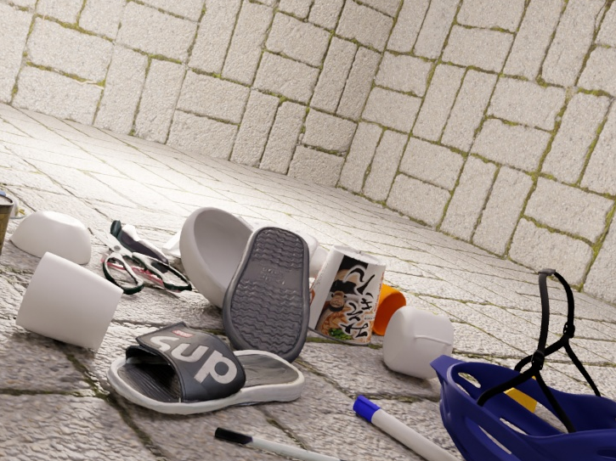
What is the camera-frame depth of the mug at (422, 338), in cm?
107.1
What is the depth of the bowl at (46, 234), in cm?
111.9
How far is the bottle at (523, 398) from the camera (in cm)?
110.5
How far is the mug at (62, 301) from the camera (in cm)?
81.9
